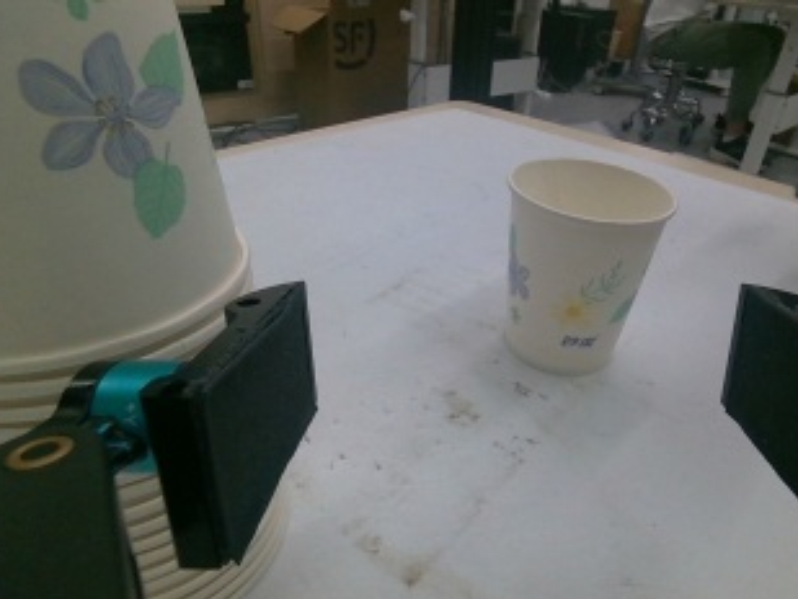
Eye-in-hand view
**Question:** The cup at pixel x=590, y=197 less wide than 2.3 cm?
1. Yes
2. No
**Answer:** 2

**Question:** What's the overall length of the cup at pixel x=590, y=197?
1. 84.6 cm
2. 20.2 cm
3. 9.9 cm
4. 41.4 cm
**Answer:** 3

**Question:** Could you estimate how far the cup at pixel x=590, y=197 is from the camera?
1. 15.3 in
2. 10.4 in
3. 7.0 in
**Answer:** 2

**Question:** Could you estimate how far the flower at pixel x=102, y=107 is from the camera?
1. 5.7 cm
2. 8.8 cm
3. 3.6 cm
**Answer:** 2

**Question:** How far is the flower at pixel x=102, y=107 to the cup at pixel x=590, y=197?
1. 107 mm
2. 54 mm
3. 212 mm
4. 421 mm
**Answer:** 3

